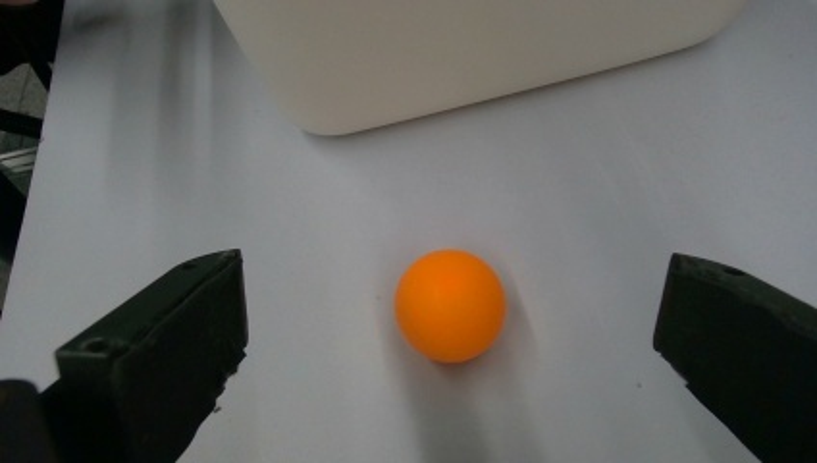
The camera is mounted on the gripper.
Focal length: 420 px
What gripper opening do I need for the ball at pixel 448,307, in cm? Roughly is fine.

About 4 cm.

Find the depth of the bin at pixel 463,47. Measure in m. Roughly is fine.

I'd say 0.18 m.

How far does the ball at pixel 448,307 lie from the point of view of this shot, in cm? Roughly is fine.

Around 14 cm.

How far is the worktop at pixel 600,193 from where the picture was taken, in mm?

About 191 mm.

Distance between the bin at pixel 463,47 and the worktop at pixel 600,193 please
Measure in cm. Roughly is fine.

About 9 cm.

